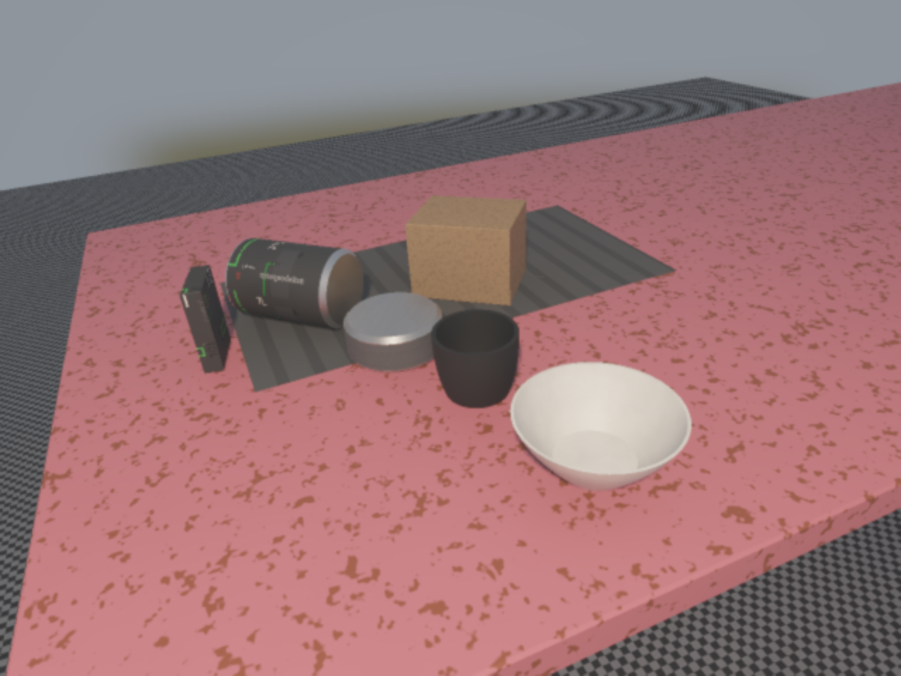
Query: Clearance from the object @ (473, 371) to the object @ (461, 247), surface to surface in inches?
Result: 4
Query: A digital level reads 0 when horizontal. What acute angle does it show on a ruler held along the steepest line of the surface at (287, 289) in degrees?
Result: 70
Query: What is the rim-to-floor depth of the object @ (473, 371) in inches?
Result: 2
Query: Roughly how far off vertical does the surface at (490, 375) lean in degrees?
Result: 5
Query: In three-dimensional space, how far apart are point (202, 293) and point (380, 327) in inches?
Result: 6
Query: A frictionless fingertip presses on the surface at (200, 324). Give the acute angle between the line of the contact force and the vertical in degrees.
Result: 90
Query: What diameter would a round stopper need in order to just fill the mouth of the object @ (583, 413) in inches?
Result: 4
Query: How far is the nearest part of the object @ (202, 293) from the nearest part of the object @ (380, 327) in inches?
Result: 4
